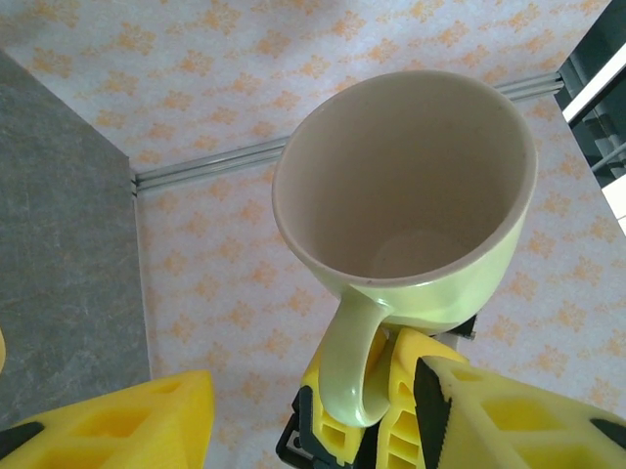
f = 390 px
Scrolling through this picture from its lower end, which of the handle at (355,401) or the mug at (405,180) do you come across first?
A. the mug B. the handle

B

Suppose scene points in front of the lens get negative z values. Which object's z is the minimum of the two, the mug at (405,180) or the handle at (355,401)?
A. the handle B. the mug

B

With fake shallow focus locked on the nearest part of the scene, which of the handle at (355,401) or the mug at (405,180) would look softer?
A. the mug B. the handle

A

